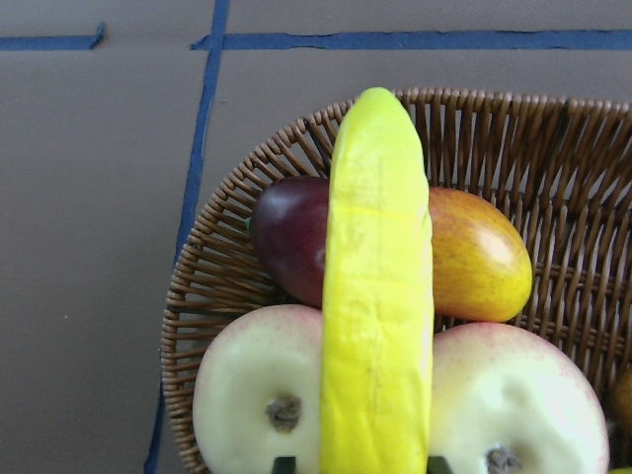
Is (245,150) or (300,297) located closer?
(300,297)

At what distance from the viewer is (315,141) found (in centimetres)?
21.6

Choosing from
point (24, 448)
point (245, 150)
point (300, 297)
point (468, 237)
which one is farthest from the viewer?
point (24, 448)

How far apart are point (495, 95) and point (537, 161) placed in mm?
37

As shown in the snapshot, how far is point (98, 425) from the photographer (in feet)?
0.924

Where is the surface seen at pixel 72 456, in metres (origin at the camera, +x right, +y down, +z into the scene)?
(-0.153, 0.139, 0.285)

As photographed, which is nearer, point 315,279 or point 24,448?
point 315,279

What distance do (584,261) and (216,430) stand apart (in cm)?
17.5

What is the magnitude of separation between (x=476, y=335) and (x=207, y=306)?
0.131 meters

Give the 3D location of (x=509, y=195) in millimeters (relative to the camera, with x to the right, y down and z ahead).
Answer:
(91, -19, 216)

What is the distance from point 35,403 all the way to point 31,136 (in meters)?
0.180

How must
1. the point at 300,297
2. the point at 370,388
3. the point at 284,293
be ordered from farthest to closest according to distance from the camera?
1. the point at 284,293
2. the point at 300,297
3. the point at 370,388

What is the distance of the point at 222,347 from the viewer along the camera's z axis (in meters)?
0.181

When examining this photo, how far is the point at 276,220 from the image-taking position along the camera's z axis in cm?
19.4

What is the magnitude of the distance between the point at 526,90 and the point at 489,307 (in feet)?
0.392

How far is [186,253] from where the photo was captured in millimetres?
224

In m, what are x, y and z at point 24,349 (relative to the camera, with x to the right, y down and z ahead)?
(-0.195, 0.075, 0.302)

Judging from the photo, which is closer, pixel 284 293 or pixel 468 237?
pixel 468 237

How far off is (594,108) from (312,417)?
0.524 ft

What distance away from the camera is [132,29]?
299mm

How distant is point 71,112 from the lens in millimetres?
308

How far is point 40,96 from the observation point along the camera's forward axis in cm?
31.6

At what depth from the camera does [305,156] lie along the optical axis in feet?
0.746
